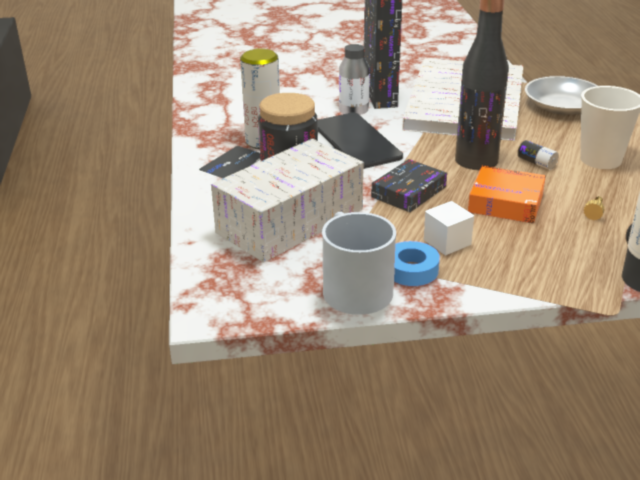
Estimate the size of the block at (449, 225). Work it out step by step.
Real span ≈ 6.2 cm
Edges: (449, 202), (449, 253)
Span in the image = 253 − 202 = 51 px
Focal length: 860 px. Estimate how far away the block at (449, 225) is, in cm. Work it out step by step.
Depth = focal length × real span / span in the image = 860 × 6.2 / 51 = 104.5 cm
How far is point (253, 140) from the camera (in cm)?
122.2
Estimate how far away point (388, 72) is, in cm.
131.0
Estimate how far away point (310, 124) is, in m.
1.10
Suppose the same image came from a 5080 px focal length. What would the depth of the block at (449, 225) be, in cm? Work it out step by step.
Depth = focal length × real span / span in the image = 5080 × 6.2 / 51 = 617.6 cm
